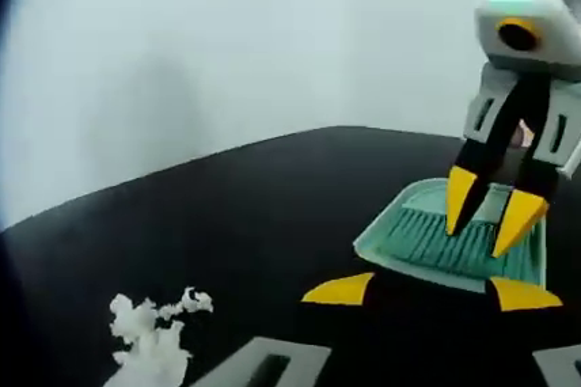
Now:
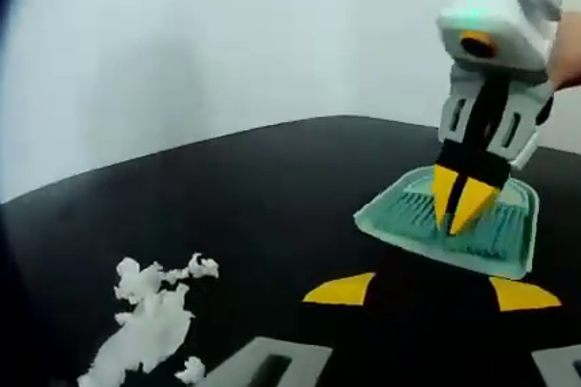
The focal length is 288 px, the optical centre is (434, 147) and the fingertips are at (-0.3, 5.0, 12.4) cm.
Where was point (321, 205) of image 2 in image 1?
[330, 215]
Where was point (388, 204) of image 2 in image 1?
[393, 224]
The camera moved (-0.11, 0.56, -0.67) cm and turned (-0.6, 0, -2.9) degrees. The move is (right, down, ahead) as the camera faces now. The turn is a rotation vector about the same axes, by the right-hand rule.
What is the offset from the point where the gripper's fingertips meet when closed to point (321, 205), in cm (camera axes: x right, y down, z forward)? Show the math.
In image 1: (330, 215)
Lens distortion: small
Without the rotation = (330, 215) rotated by (0.6, 0, 2.9) degrees = (327, 206)
Disparity in x = 327 - 321 = 6 px, too small to triangulate
Depth ≈ 27.0 cm
Right of the camera ≈ -11.4 cm
Down from the camera ≈ 5.9 cm
From the fingertips = (right, down, depth) - fingertips = (-11.4, 5.9, 27.0) - (-0.3, 5.0, 12.4) = (-11.1, 0.9, 14.6) cm
Between the fingers? no
